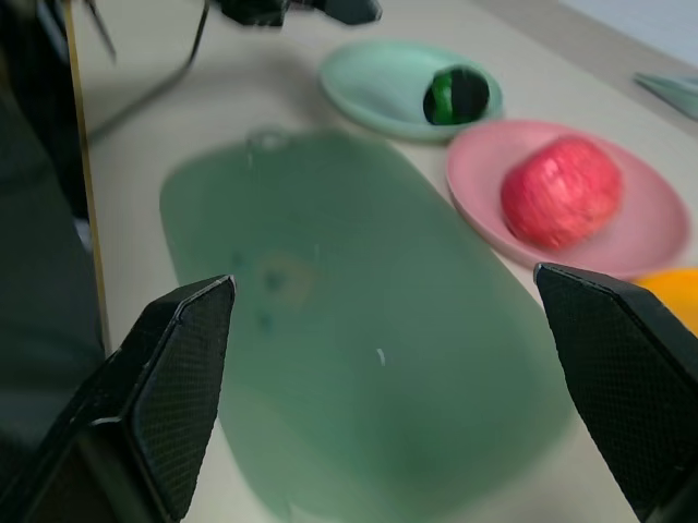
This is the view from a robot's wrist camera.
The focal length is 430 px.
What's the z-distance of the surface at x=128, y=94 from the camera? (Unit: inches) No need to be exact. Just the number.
17
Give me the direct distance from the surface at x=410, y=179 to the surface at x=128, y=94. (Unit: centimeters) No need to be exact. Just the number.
29
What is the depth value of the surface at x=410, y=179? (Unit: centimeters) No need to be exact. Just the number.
37
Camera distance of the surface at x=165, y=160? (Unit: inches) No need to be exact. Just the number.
14
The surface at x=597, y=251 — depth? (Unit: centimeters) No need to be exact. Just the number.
33
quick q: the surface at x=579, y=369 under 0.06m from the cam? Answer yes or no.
No.
